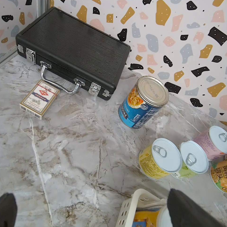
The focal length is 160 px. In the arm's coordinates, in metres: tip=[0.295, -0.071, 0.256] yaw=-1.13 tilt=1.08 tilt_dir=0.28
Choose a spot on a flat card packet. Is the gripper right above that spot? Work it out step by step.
Flat card packet: at (40, 98)
Going straight down, the gripper lands at: (53, 215)
Gap right in the image ~ -0.065 m
Gap up in the image ~ 0.228 m
Image right, in the arm's axes = (cos(yaw), sin(yaw)) = (cos(-1.13), sin(-1.13)) = (0.427, -0.904)
Image up, in the arm's axes = (-sin(yaw), cos(yaw)) = (0.904, 0.427)
Move = gap right * image right + gap up * image up = -0.065 * (0.427, -0.904) + 0.228 * (0.904, 0.427) = (0.178, 0.156) m
Target = tip + move = (0.295, -0.071) + (0.178, 0.156) = (0.473, 0.085) m
Length of the move = sqrt(0.178**2 + 0.156**2) = 0.237 m
Lined up (within 0.02 m)? 0.237 >= 0.02, so no
